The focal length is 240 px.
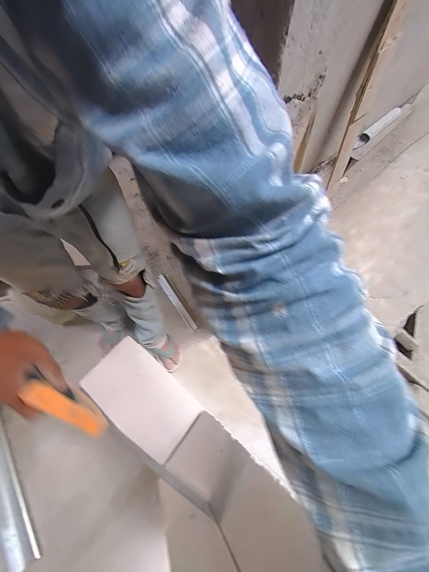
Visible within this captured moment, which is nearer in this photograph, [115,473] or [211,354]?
[115,473]

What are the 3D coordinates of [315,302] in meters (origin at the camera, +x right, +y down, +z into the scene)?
(0.048, 0.008, 0.112)

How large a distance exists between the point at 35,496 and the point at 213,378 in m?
0.724

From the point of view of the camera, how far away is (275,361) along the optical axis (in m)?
0.115

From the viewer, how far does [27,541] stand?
0.780 meters

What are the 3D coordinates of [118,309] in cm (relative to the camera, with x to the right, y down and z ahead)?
(-41.2, 10.1, 102.0)

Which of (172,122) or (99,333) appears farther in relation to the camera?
(99,333)

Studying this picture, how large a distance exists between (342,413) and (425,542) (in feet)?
0.176

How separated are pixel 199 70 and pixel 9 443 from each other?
50.65 inches

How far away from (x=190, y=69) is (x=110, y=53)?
32 mm

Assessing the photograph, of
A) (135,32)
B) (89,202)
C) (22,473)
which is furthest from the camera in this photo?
(22,473)

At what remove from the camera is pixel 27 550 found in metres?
0.771

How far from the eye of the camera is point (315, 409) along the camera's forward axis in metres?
0.112

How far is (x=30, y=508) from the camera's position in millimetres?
812

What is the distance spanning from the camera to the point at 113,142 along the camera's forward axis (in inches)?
3.79

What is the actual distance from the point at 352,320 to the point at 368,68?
1.264 meters

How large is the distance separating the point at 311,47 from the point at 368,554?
15.78 inches

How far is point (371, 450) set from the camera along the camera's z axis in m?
0.107

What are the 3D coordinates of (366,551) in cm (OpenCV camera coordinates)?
(6.6, 11.6, 10.4)

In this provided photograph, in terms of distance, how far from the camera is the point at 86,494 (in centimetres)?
78.9

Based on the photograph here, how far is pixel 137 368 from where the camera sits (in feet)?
2.487

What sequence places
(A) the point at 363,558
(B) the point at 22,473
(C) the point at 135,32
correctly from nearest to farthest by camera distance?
(C) the point at 135,32 → (A) the point at 363,558 → (B) the point at 22,473

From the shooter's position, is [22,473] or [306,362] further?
[22,473]
